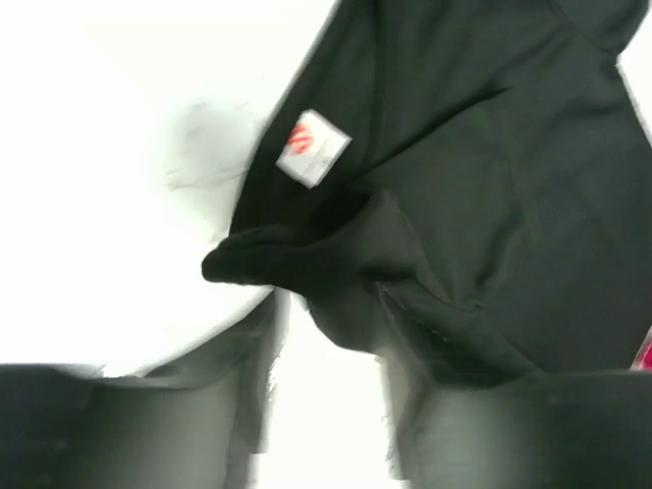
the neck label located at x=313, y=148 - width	0.027 meters.
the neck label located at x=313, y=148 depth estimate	0.209 meters.
